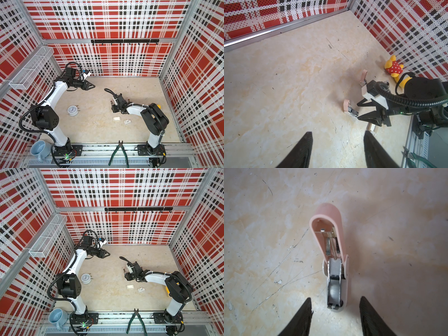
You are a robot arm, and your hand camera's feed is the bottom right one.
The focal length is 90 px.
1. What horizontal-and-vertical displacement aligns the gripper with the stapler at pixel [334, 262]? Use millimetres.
1 to the right / 27 up
